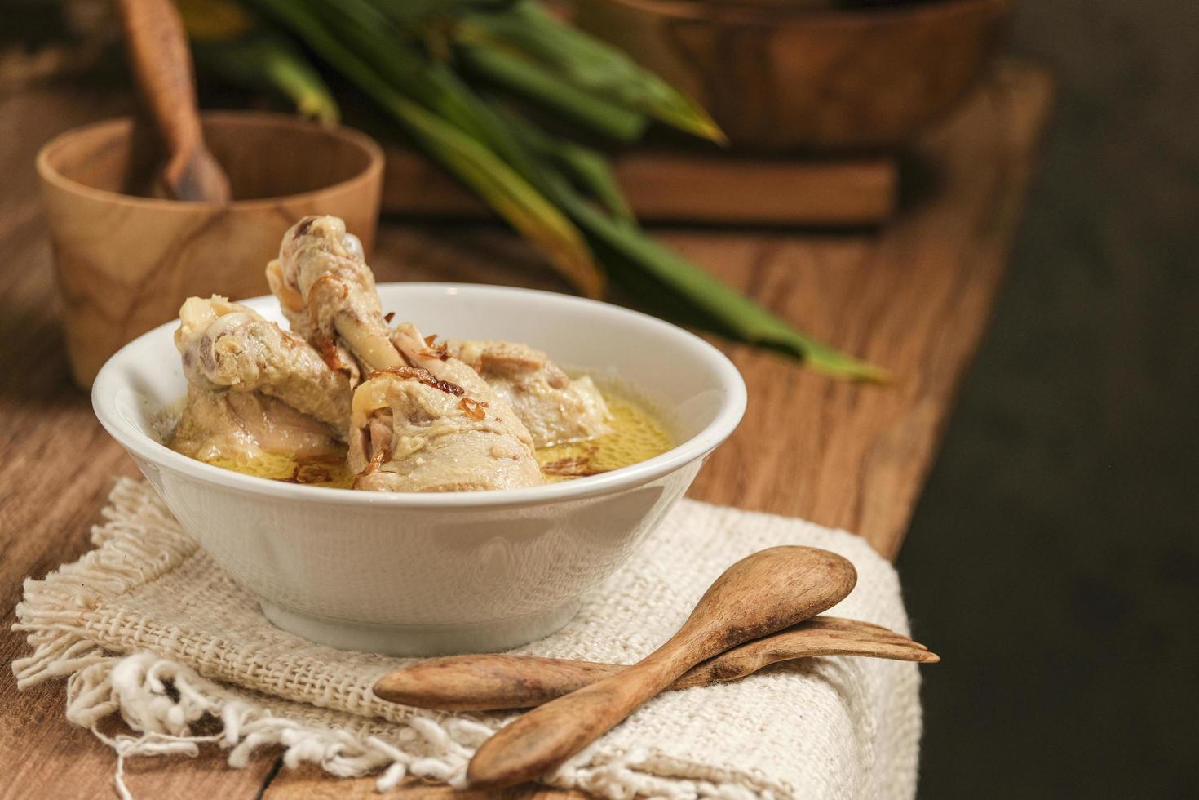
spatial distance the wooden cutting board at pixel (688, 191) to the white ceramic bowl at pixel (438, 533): 47 centimetres
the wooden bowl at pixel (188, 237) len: 12 centimetres
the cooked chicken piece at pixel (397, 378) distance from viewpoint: 53 centimetres
